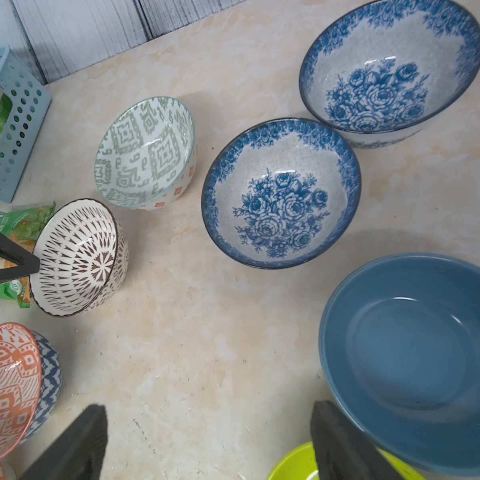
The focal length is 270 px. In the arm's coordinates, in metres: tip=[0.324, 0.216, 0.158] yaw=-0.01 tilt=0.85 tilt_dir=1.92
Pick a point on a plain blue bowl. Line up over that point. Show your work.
Plain blue bowl: at (439, 361)
Spot straight below the gripper: (272, 370)
Error right in the image ~ 0.113 m
Error up in the image ~ 0.010 m
Image right, in the arm's axes = (cos(yaw), sin(yaw)) = (cos(-0.01), sin(-0.01)) = (1.000, -0.010)
Image up, in the arm's axes = (-sin(yaw), cos(yaw)) = (0.010, 1.000)
Move = error right * image right + error up * image up = 0.113 * (1.000, -0.010) + 0.010 * (0.010, 1.000) = (0.113, 0.009) m
New position = tip + move = (0.324, 0.216) + (0.113, 0.009) = (0.437, 0.225) m
Length of the move = sqrt(0.113**2 + 0.009**2) = 0.113 m
Lined up already (within 0.02 m)? 0.113 >= 0.02, so no
